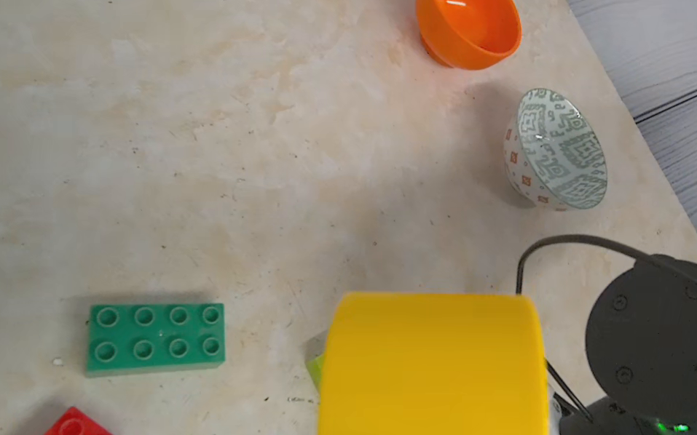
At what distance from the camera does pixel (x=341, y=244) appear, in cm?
35.0

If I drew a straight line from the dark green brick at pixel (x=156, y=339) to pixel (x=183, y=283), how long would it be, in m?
0.040

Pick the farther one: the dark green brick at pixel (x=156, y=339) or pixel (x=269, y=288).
pixel (x=269, y=288)

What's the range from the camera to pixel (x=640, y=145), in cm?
59.7

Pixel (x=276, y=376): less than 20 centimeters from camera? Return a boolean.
false

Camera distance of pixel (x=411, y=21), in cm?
46.4

